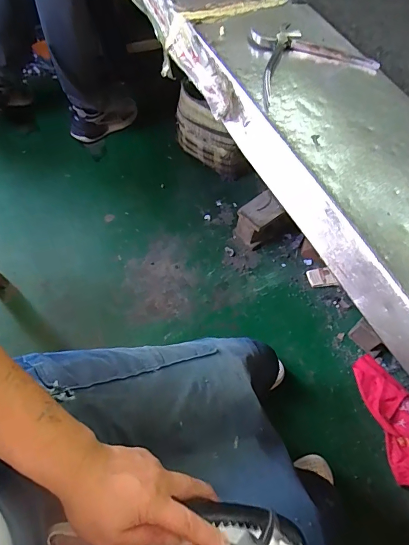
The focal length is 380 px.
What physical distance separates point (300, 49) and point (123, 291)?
0.733 meters

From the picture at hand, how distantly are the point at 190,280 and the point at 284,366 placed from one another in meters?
0.369

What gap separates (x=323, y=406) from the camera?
1001 millimetres

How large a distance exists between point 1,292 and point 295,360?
2.741 feet

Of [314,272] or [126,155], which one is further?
[126,155]

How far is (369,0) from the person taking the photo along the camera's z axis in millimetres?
789

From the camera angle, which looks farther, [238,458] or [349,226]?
[238,458]

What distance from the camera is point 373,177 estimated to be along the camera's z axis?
17.67 inches

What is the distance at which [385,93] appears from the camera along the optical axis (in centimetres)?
54.5

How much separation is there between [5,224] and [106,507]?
1.132 meters

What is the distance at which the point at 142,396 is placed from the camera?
0.449 m

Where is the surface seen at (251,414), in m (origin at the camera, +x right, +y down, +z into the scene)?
(0.062, 0.188, 0.503)

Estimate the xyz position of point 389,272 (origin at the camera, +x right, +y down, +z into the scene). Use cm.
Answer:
(18.6, 0.0, 38.4)

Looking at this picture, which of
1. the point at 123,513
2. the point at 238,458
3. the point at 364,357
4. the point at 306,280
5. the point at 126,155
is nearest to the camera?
the point at 123,513

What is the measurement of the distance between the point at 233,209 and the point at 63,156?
0.649m

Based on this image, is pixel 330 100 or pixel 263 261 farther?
pixel 263 261

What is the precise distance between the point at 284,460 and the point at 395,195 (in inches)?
13.77

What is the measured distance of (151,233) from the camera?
122.2cm

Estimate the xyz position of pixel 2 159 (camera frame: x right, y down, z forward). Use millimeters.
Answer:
(-720, -401, 1356)

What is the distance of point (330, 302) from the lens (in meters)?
1.162

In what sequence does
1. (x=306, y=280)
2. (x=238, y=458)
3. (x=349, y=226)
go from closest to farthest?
(x=349, y=226) → (x=238, y=458) → (x=306, y=280)

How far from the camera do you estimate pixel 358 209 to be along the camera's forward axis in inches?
16.70

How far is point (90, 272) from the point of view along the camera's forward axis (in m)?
1.140
